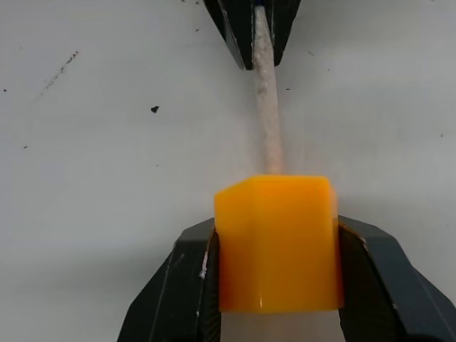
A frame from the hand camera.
**Question:** For a 0.06 meters opening, is the chunky yellow-orange plastic block narrow enough? (yes/no)
**Answer:** yes

